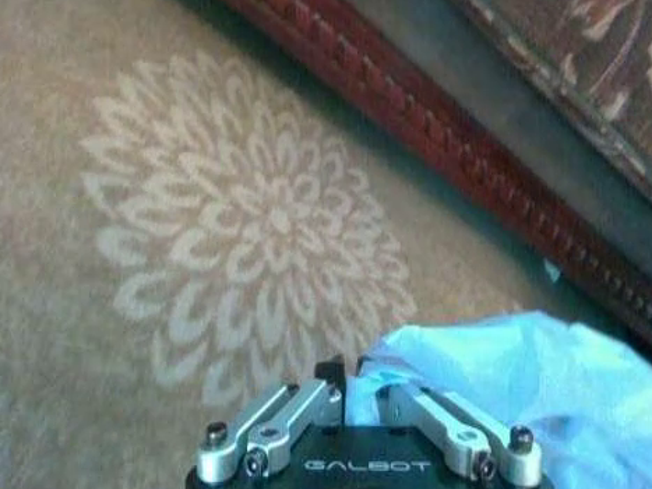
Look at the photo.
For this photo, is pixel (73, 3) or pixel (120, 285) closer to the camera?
pixel (120, 285)
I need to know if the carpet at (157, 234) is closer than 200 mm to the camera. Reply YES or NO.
NO
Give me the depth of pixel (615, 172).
738 mm
